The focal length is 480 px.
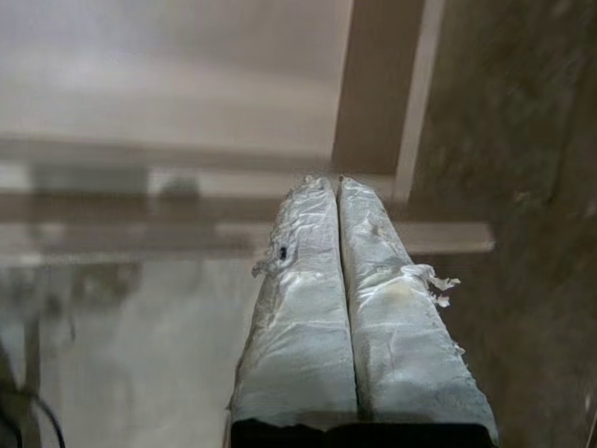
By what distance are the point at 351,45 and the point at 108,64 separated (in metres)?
0.226

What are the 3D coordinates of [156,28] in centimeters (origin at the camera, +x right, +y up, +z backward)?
(-12.1, 16.7, -41.3)

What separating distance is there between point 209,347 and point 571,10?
0.670 meters

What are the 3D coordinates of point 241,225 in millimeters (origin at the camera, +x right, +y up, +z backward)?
(-36, -1, -308)

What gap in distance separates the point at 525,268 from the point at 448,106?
0.631 ft

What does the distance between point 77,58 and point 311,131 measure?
0.225 metres

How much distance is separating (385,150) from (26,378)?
0.612 meters

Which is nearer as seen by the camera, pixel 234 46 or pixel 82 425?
pixel 234 46

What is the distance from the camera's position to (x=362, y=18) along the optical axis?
45.3cm

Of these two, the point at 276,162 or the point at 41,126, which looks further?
the point at 276,162

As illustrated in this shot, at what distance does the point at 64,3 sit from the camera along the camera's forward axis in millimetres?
380

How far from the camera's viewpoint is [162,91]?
430 millimetres

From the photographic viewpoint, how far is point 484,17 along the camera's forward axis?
1.550 ft

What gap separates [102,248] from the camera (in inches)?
10.24

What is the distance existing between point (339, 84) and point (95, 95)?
0.232 metres

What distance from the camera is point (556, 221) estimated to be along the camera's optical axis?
1.335 feet

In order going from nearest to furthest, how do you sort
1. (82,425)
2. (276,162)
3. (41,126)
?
(41,126) → (276,162) → (82,425)

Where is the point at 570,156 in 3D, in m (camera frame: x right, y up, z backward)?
(0.222, 0.055, -0.393)

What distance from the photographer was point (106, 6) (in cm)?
39.2

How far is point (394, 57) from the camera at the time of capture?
1.358ft

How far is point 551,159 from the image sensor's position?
0.410 metres

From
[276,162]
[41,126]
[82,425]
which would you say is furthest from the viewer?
[82,425]

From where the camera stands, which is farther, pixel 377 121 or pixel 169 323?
pixel 169 323
